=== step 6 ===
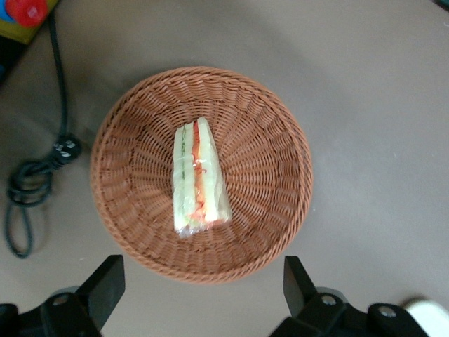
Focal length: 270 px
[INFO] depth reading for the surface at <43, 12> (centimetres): 32
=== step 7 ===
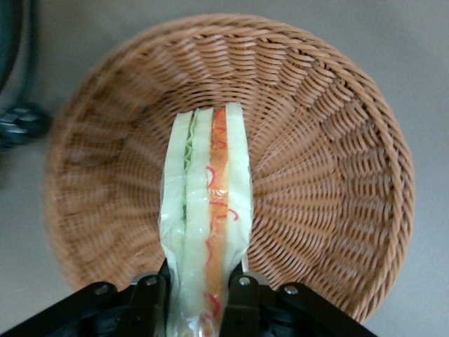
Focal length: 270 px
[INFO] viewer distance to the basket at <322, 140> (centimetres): 24
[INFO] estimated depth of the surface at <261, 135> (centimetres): 24
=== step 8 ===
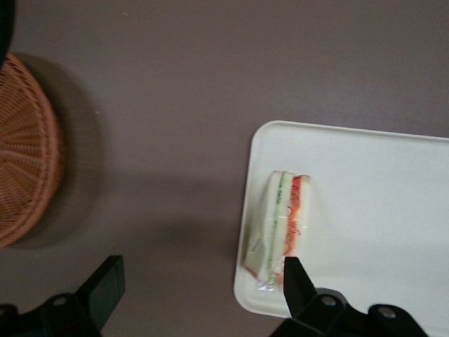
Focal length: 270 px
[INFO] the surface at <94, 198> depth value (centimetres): 40
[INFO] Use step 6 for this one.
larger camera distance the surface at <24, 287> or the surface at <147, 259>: surface at <24, 287>
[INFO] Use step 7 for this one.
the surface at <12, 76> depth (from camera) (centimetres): 26
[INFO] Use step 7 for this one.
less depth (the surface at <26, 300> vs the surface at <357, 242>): surface at <357, 242>
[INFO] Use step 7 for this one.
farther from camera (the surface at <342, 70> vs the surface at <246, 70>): surface at <246, 70>
